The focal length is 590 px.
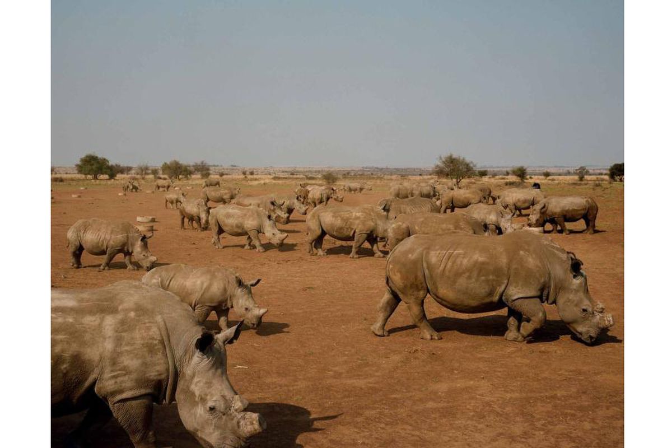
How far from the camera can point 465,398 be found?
779 cm

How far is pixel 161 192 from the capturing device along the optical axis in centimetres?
5869

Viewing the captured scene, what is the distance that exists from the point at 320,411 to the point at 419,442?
143 centimetres

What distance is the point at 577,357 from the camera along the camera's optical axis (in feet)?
31.2

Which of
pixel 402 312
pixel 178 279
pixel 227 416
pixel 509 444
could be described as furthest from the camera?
pixel 402 312

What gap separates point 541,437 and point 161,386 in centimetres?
418

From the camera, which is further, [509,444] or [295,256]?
[295,256]

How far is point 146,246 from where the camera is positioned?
1742 centimetres

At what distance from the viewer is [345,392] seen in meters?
8.03

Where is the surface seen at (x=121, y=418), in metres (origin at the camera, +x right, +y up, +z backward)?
(-1.91, -1.73, -5.29)

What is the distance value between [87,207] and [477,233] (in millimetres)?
29745

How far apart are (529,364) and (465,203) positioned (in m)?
26.5

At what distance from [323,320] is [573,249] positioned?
13.0 meters

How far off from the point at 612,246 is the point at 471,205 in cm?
556

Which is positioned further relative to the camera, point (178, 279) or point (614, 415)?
point (178, 279)

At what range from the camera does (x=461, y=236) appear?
10938mm

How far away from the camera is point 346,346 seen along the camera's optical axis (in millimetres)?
10250

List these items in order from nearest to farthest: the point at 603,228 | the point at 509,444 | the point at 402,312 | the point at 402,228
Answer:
the point at 509,444, the point at 402,312, the point at 402,228, the point at 603,228

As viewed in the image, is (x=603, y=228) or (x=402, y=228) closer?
(x=402, y=228)

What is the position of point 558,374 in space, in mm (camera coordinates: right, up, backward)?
(3263, -2204, -8711)

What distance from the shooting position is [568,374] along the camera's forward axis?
870 centimetres

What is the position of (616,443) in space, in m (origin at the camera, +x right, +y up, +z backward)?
(3.08, -2.41, -6.52)

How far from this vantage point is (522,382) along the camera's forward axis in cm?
838
